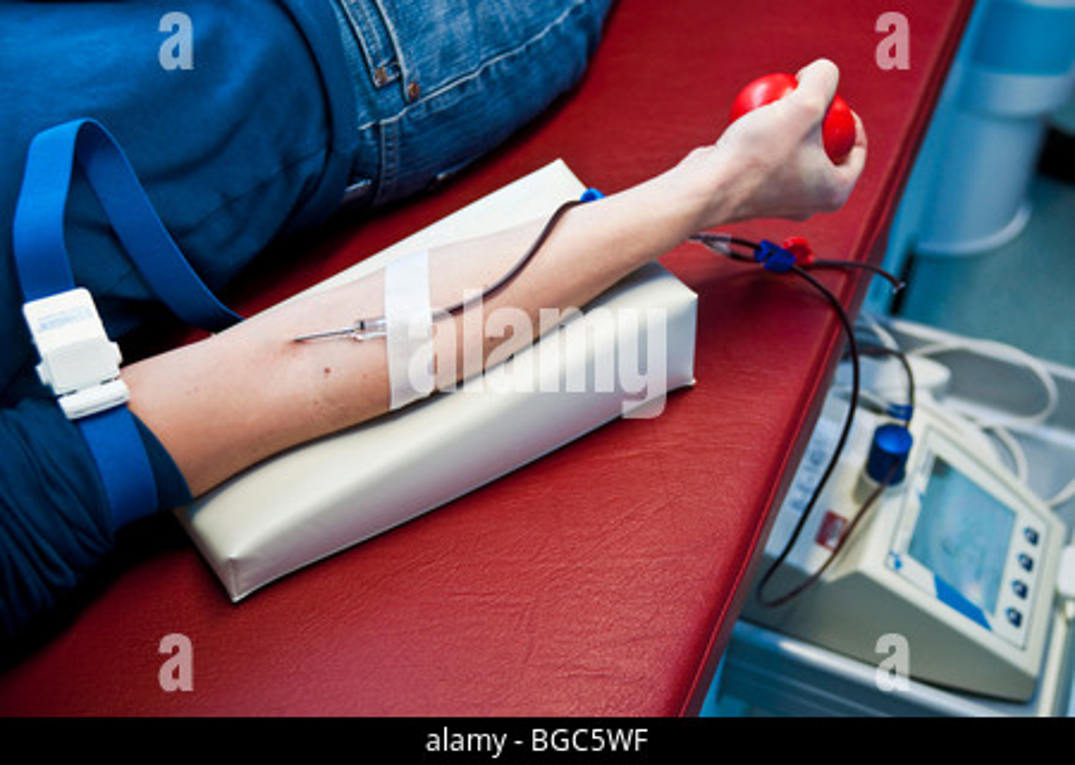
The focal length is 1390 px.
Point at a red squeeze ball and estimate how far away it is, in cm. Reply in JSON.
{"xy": [784, 87], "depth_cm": 76.6}
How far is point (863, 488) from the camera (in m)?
0.89
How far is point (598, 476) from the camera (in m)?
0.73
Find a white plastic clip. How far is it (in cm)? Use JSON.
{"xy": [75, 352], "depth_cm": 66.5}
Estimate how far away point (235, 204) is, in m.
0.76
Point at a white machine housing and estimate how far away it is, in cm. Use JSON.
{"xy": [920, 560], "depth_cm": 87.7}
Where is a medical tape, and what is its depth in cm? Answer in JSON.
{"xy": [409, 328], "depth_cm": 70.2}
